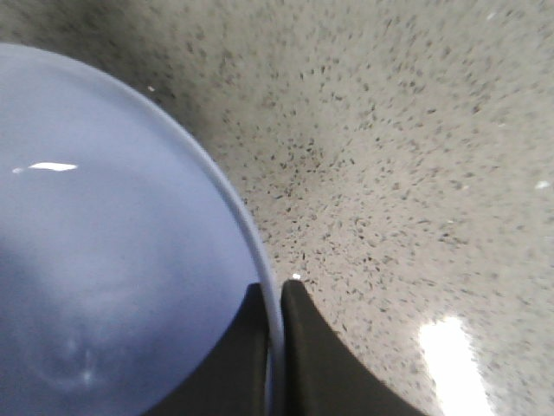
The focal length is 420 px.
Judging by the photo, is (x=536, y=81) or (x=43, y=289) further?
(x=536, y=81)

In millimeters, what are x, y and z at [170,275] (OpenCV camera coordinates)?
(-39, 27, 150)

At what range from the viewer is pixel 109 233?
14.9 centimetres

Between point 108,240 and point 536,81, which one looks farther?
point 536,81

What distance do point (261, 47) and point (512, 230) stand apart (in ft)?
0.471

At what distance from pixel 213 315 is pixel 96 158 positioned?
0.065 metres

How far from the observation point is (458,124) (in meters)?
0.196

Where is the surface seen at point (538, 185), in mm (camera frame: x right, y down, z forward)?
(119, -6, 198)

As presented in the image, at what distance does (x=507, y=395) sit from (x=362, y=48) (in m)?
0.177

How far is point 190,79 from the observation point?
195 millimetres

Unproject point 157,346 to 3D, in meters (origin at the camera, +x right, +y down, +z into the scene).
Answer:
(-0.044, 0.053, 0.153)

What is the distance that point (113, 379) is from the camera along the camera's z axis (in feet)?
0.510

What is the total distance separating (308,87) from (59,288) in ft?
0.428

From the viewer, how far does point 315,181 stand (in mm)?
197

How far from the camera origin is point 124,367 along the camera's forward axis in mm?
155

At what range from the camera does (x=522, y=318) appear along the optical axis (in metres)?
0.201

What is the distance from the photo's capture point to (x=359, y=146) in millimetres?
196

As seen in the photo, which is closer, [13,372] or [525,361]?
[13,372]

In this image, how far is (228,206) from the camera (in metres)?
0.152

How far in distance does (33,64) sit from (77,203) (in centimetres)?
4.8

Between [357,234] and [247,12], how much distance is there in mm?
113
